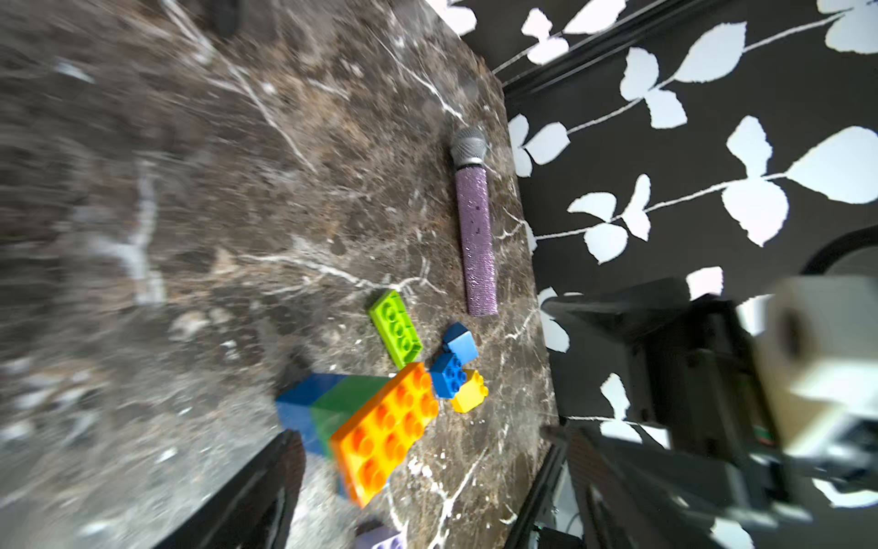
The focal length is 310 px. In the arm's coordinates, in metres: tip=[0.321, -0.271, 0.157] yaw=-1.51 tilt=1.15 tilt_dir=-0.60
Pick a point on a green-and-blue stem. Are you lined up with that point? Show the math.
Green-and-blue stem: pixel (327, 404)
Going straight down, the gripper lands at: (229, 413)
Gap right in the picture ≈ 0.027 m
Gap up in the picture ≈ 0.004 m
Picture right, in the arm's axes = (cos(yaw), sin(yaw)) = (cos(-1.51), sin(-1.51)) = (0.061, -0.998)
Picture up, in the arm's axes = (-sin(yaw), cos(yaw)) = (0.998, 0.061)
Move = gap right · picture right + gap up · picture up = 0.027 · (0.061, -0.998) + 0.004 · (0.998, 0.061) = (0.006, -0.027) m
Goal = tip + move = (0.321, -0.271) + (0.006, -0.027) = (0.327, -0.298) m
Distance to move = √(0.006² + (-0.027)²) = 0.028 m
Lined up (within 0.02 m)? 0.028 ≥ 0.02, so no
